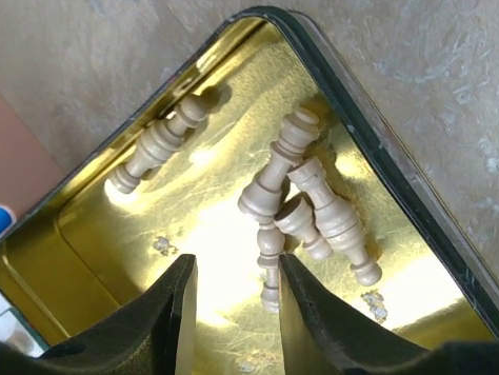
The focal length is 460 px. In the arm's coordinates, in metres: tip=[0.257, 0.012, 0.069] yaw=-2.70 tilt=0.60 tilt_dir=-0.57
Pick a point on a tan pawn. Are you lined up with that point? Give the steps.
Tan pawn: pixel (340, 228)
Spot straight below the gripper: (274, 215)
Gap right in the image ≈ 0.026 m
Gap up in the image ≈ -0.003 m
Image right, in the arm's axes = (cos(yaw), sin(yaw)) = (cos(-2.70), sin(-2.70)) = (-0.904, -0.427)
Image up, in the arm's axes = (-sin(yaw), cos(yaw)) = (0.427, -0.904)
Move = gap right × image right + gap up × image up = 0.026 × (-0.904, -0.427) + (-0.003) × (0.427, -0.904) = (-0.025, -0.008) m
Target = tip + move = (0.257, 0.012) + (-0.025, -0.008) = (0.232, 0.004) m
Length of the move = √((-0.025)² + (-0.008)²) = 0.026 m
Lined up (within 0.02 m)? 0.026 ≥ 0.02, so no
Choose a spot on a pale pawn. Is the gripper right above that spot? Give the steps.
Pale pawn: pixel (294, 220)
Spot straight below the gripper: (274, 215)
Gap right in the image ≈ 0.008 m
Gap up in the image ≈ -0.002 m
Image right, in the arm's axes = (cos(yaw), sin(yaw)) = (cos(-2.70), sin(-2.70)) = (-0.904, -0.427)
Image up, in the arm's axes = (-sin(yaw), cos(yaw)) = (0.427, -0.904)
Move = gap right × image right + gap up × image up = 0.008 × (-0.904, -0.427) + (-0.002) × (0.427, -0.904) = (-0.008, -0.002) m
Target = tip + move = (0.257, 0.012) + (-0.008, -0.002) = (0.249, 0.010) m
Length of the move = √((-0.008)² + (-0.002)²) = 0.008 m
Lined up (within 0.02 m)? 0.008 < 0.02, so yes
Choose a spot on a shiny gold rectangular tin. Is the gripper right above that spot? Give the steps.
Shiny gold rectangular tin: pixel (83, 254)
Spot straight below the gripper: (274, 215)
Gap right in the image ≈ -0.110 m
Gap up in the image ≈ -0.043 m
Image right, in the arm's axes = (cos(yaw), sin(yaw)) = (cos(-2.70), sin(-2.70)) = (-0.904, -0.427)
Image up, in the arm's axes = (-sin(yaw), cos(yaw)) = (0.427, -0.904)
Move = gap right × image right + gap up × image up = -0.110 × (-0.904, -0.427) + (-0.043) × (0.427, -0.904) = (0.081, 0.086) m
Target = tip + move = (0.257, 0.012) + (0.081, 0.086) = (0.338, 0.098) m
Length of the move = √(0.081² + 0.086²) = 0.118 m
Lined up (within 0.02 m)? 0.118 ≥ 0.02, so no
